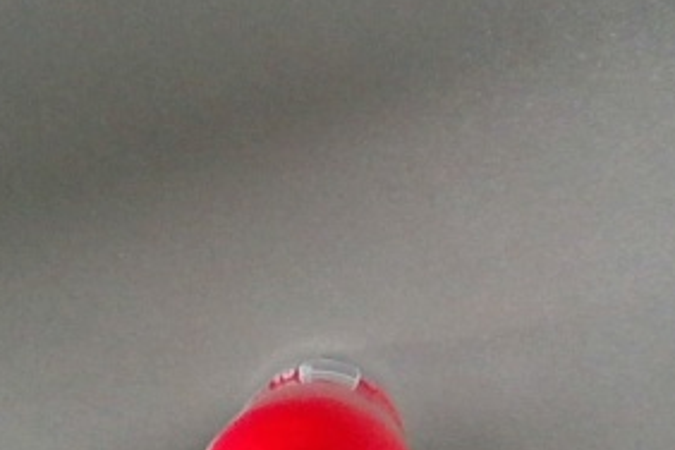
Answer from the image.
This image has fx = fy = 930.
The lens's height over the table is 302 millimeters.
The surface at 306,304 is 0 millimeters above the table.
